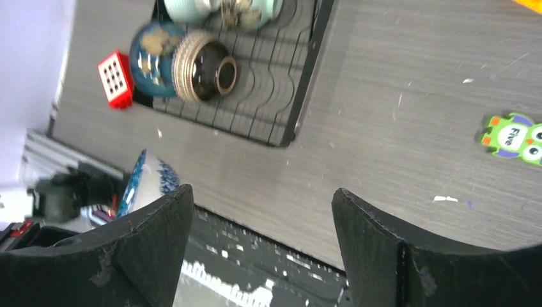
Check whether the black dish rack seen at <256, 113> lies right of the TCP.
No.
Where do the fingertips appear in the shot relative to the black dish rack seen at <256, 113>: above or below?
Below.
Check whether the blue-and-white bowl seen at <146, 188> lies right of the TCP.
No.
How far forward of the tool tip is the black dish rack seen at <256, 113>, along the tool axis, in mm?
276
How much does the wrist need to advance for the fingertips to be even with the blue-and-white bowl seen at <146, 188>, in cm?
6.8
